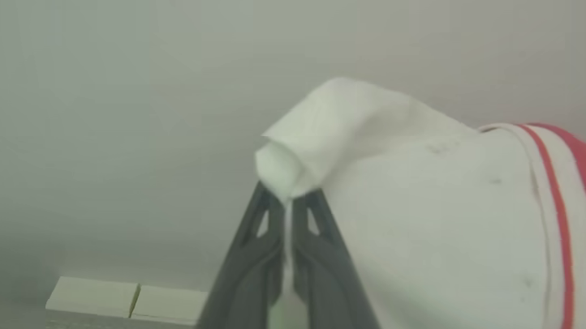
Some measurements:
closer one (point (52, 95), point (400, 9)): Point (400, 9).
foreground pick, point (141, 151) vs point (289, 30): Point (289, 30).
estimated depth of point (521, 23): 25 cm.
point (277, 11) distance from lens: 26 cm.
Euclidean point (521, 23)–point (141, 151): 30 cm.
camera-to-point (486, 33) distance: 25 cm.
